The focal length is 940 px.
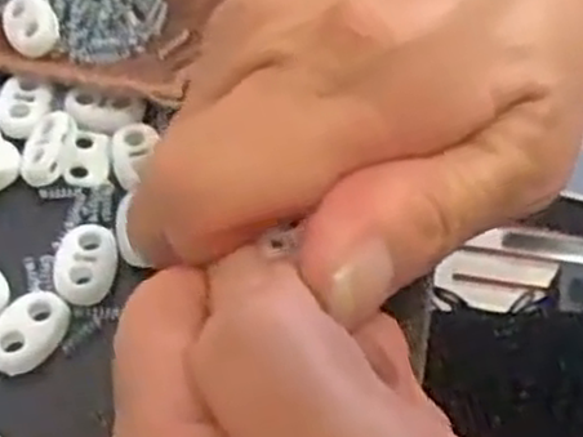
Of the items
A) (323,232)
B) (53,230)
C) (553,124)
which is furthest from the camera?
(53,230)

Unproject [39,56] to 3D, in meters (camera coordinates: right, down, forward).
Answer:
(-0.073, -0.047, 0.273)

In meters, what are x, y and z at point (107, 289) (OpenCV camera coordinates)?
(-0.046, 0.018, 0.234)

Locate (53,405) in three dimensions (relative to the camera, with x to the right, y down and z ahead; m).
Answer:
(-0.056, 0.044, 0.220)

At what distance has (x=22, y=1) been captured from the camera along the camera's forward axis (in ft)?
0.911

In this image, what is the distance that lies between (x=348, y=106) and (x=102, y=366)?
0.103 m

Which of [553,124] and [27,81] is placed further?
[27,81]

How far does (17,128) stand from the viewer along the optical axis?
26.3cm

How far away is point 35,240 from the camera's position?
0.797 feet

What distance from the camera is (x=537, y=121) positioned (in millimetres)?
176

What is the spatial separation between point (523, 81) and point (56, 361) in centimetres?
12.7

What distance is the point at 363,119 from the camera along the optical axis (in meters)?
0.160

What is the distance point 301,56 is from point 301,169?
0.021 meters

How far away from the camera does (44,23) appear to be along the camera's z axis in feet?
0.897

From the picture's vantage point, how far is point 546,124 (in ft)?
0.578

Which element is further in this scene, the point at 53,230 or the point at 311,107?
the point at 53,230

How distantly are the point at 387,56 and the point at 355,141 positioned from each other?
0.015 meters

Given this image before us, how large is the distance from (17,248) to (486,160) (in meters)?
0.127

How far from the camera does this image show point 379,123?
0.530 ft

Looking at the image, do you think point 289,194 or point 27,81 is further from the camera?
point 27,81

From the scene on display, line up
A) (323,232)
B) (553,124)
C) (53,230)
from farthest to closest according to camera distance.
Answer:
(53,230)
(553,124)
(323,232)

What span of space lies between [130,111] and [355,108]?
118 mm

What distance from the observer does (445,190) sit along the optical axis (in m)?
0.168
